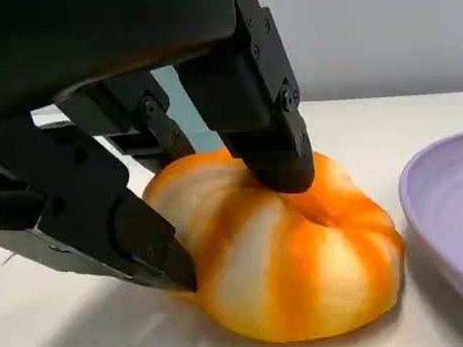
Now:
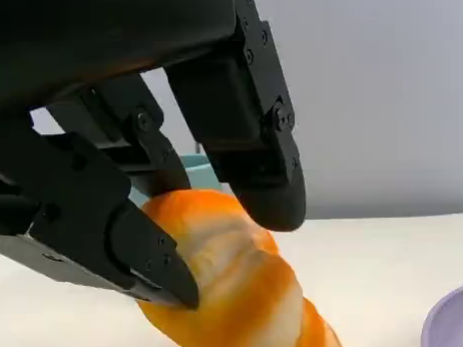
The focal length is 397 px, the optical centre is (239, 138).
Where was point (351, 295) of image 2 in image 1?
[371, 149]
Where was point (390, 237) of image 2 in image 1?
[423, 106]
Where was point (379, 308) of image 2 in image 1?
[397, 157]
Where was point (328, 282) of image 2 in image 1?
[350, 141]
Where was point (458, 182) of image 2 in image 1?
out of view
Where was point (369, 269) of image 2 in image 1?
[394, 130]
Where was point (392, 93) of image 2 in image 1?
out of view
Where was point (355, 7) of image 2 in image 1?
out of view
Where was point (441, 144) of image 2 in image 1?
out of view
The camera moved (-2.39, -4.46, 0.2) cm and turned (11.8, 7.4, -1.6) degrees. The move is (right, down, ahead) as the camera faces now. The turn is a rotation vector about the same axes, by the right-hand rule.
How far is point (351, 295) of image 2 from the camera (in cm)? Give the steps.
Match in image 1: (371, 149)
Lens distortion: small
With the camera's turn undone = (371, 149) rotated by (-11.8, -7.4, 1.6) degrees = (317, 234)
Shift in y = 234 - 295 = -61 px
Pixels from centre = 234 - 138 = 96 px
Depth = (focal length × move down - pixels from centre × move ahead) / shift = (397 × (-4.46) - 96 × 0.2) / (-61) = (-1770.62 - 19.2) / (-61) = -1789.82 / (-61) = 29.3 cm
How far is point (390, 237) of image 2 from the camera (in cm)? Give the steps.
Match in image 1: (423, 106)
Lens distortion: small
With the camera's turn undone = (423, 106) rotated by (-11.8, -7.4, 1.6) degrees = (364, 192)
Shift in y = 192 - 237 = -45 px
Pixels from centre = 192 - 138 = 54 px
Depth = (focal length × move down - pixels from centre × move ahead) / shift = (397 × (-4.46) - 54 × 0.2) / (-45) = (-1770.62 - 10.8) / (-45) = -1781.42 / (-45) = 39.6 cm
